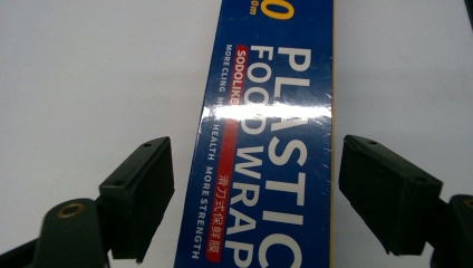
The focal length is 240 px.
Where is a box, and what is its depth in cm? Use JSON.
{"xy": [268, 139], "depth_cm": 9.1}
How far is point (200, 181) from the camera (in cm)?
8.9
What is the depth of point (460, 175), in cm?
14.1
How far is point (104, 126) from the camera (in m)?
0.16
